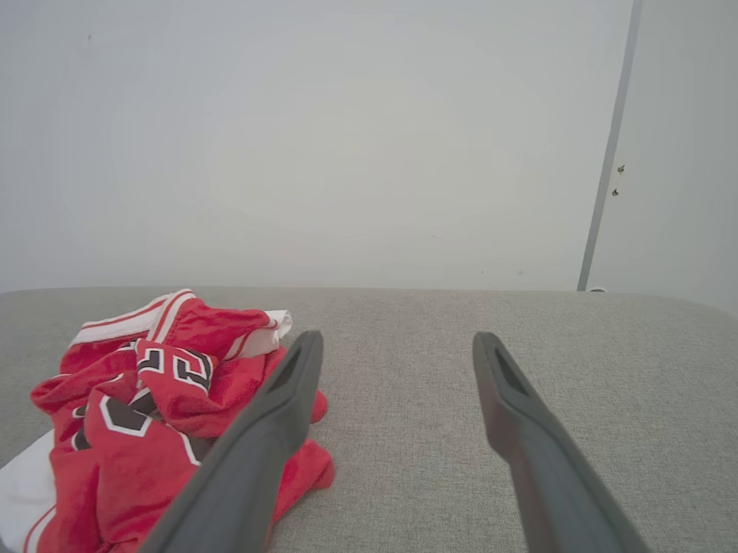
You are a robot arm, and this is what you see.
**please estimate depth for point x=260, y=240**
669 mm

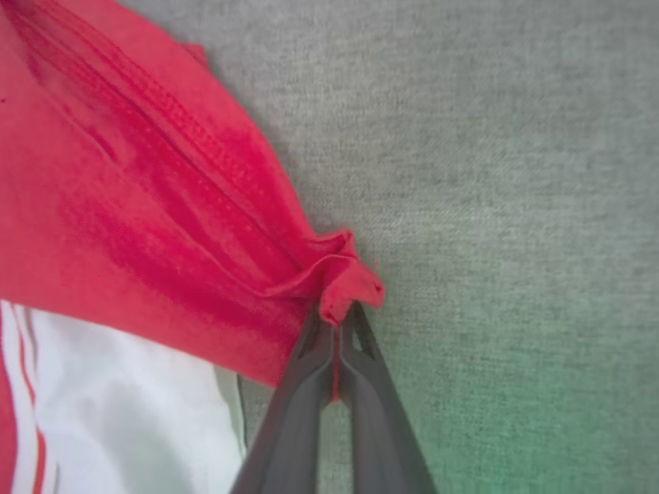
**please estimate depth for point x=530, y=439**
73 mm

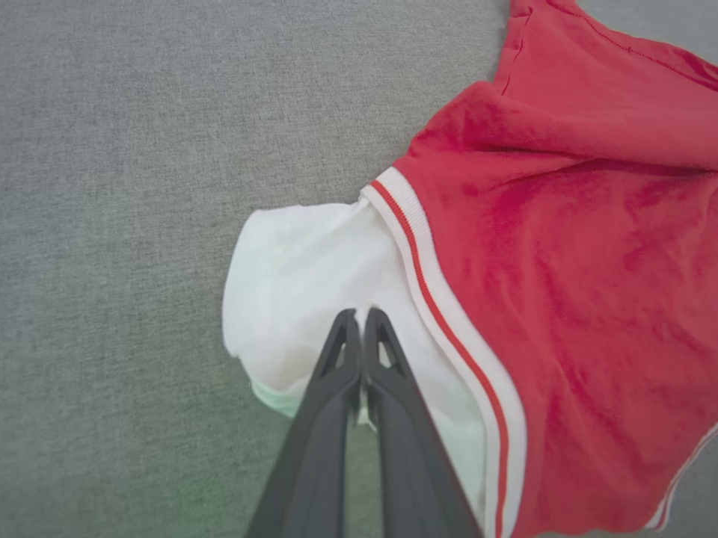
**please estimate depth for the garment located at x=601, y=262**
161 mm

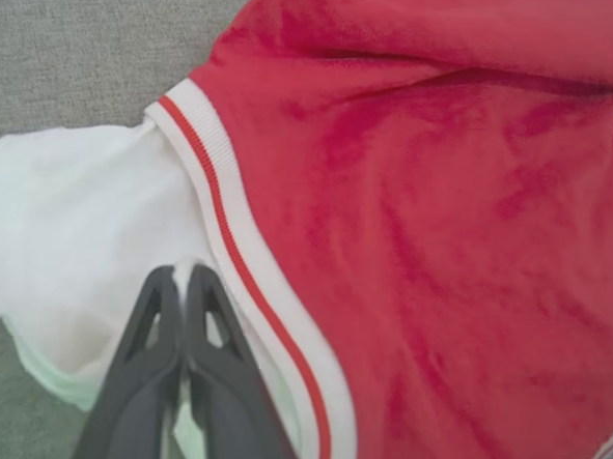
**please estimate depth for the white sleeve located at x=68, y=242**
116 mm

